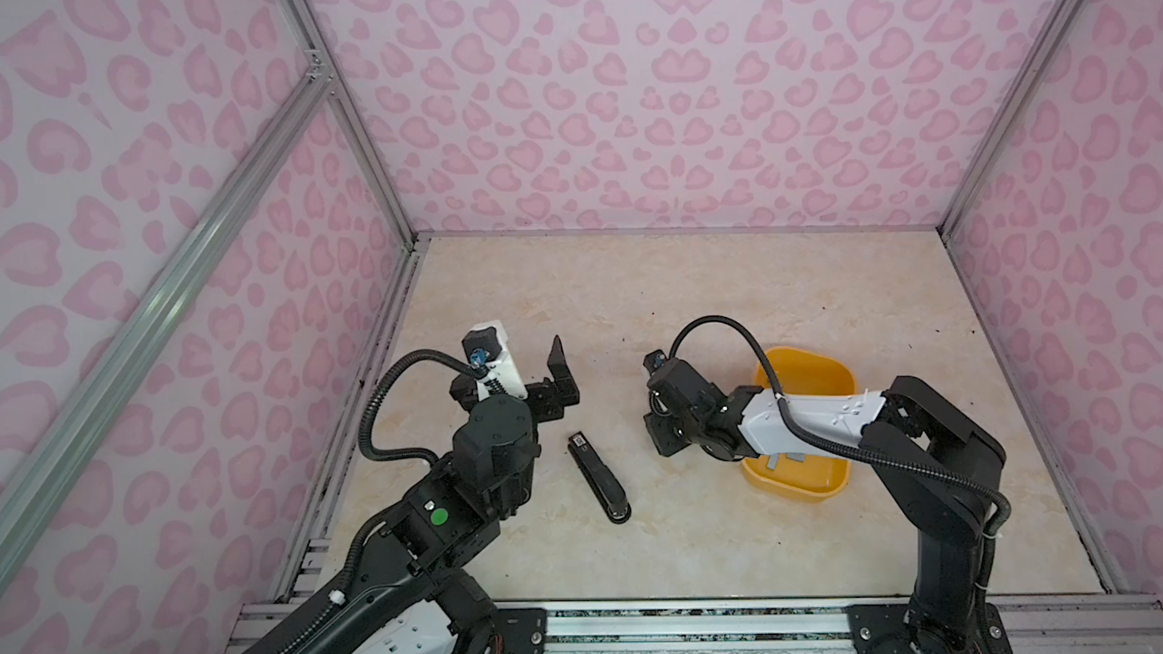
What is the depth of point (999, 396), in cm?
98.8
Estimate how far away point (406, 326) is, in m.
1.093
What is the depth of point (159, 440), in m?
0.659
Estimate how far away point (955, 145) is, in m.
1.109
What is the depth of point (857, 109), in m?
1.050
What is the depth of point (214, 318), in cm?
73.9
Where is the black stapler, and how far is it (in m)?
(607, 487), 0.858 m
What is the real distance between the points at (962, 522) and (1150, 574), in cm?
57.8
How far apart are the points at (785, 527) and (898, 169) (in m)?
0.735
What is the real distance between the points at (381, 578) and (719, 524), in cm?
50.6
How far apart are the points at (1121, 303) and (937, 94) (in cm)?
45.2
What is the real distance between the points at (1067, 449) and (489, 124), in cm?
116.1
